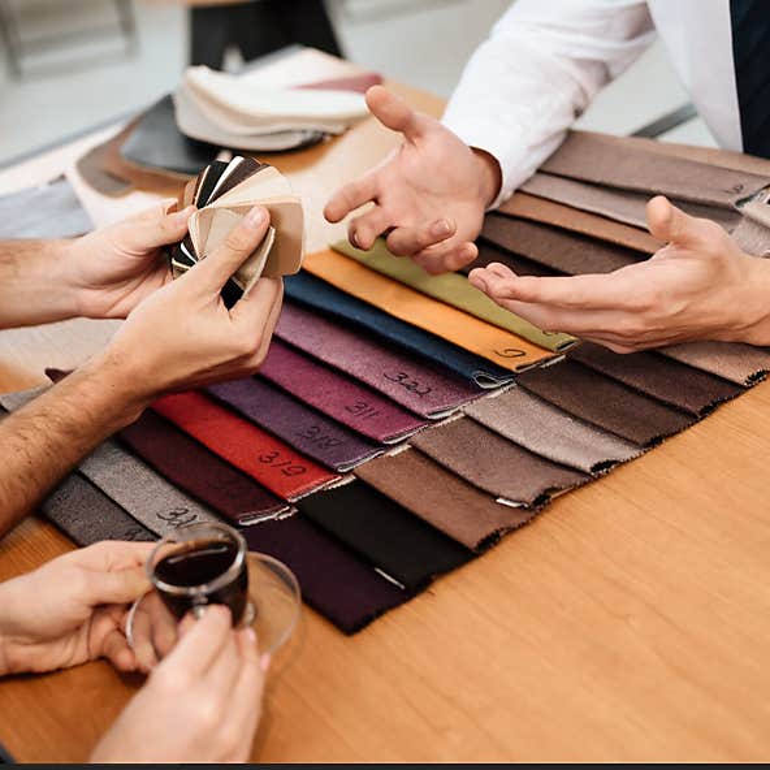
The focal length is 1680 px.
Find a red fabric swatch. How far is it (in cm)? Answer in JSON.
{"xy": [245, 445], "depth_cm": 122.9}
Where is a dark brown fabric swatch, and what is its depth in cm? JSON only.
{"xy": [660, 377], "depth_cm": 124.4}
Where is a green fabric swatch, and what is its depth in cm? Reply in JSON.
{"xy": [451, 293], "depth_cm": 134.4}
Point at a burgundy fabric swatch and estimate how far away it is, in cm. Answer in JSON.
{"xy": [375, 363], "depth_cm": 128.1}
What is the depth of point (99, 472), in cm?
123.4
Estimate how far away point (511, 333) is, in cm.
129.9
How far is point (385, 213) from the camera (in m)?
1.401
